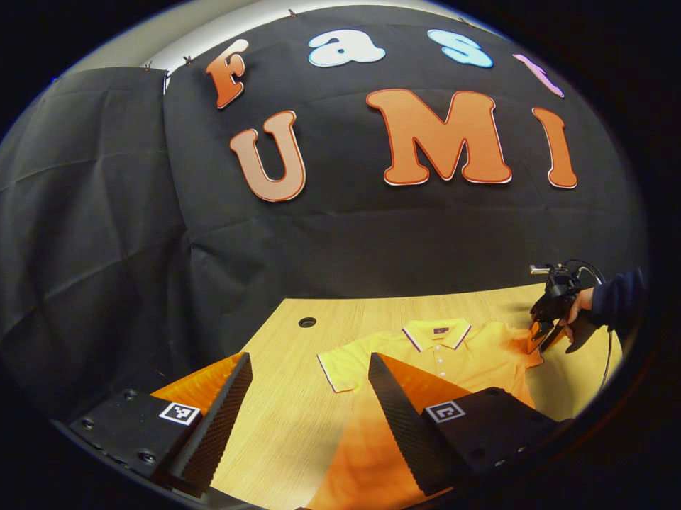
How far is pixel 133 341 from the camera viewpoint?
0.433m

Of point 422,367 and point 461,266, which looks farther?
point 461,266

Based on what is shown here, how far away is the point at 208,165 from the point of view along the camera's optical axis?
647mm

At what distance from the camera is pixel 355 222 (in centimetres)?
65.7

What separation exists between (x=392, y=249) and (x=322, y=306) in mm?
318

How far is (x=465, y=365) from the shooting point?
0.409m

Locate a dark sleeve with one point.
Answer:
(618, 301)

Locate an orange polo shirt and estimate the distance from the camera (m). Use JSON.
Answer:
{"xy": [451, 354], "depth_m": 0.455}

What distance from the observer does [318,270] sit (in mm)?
749

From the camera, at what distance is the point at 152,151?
0.551 m

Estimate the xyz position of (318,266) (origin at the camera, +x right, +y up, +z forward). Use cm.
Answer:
(-7.1, -4.4, 74.3)

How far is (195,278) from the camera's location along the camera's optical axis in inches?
29.43

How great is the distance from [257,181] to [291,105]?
0.993ft

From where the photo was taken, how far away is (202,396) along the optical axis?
0.250 ft

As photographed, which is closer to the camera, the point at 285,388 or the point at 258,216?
the point at 285,388

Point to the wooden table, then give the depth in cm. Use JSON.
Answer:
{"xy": [281, 425], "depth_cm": 30.6}

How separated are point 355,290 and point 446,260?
323 millimetres

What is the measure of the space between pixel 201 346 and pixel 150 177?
782mm

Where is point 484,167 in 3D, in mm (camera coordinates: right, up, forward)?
(416, 276, 499)
